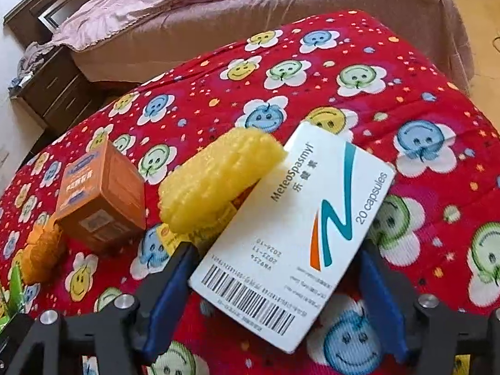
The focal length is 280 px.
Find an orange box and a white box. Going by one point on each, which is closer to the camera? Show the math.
Orange box: at (100, 209), depth ~ 13.6 cm
White box: at (279, 259), depth ~ 10.2 cm
Depths: 10.2 < 13.6
Closer: white box
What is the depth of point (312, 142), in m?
0.12
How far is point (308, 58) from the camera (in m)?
0.22
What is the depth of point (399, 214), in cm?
12.3
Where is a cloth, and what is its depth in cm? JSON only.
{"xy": [466, 223], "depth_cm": 10.8}
